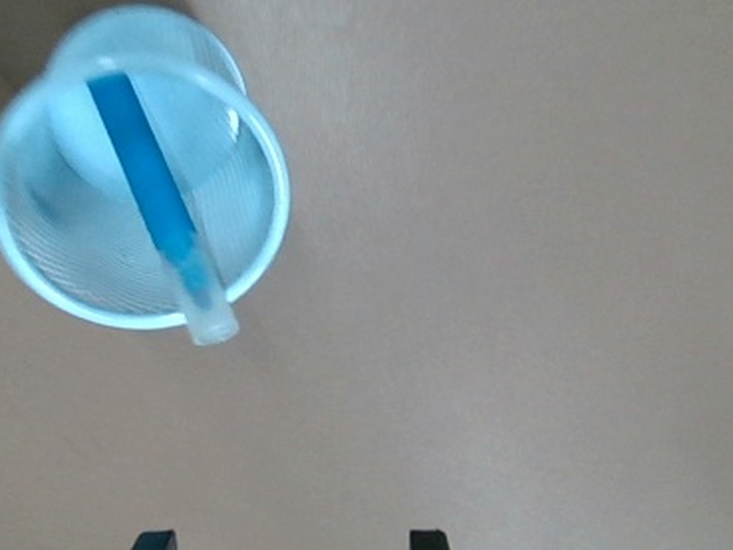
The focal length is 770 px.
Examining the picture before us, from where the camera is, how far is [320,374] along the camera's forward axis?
392mm

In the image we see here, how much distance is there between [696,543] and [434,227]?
0.344 metres

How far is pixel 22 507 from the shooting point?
38.6 centimetres

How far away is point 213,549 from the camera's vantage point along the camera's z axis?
43.2cm

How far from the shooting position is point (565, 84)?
348 millimetres

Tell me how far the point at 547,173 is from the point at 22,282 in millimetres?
244

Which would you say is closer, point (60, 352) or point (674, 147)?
point (60, 352)

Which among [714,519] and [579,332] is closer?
[579,332]

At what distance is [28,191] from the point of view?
246 millimetres

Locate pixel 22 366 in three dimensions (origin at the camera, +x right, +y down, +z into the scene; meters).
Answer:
(-0.159, 0.042, 0.348)

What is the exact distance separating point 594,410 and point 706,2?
22.8 centimetres

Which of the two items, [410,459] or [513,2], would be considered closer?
[513,2]

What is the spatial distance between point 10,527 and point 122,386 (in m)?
0.105

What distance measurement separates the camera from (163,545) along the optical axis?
150 millimetres

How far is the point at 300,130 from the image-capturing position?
1.075ft

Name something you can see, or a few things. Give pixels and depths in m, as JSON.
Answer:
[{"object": "blue cup", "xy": [42, 217], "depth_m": 0.250}, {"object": "blue marker", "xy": [149, 193], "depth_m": 0.245}]

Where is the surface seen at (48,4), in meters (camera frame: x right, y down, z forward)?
(-0.117, -0.100, 0.280)

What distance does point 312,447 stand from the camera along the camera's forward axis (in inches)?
16.32
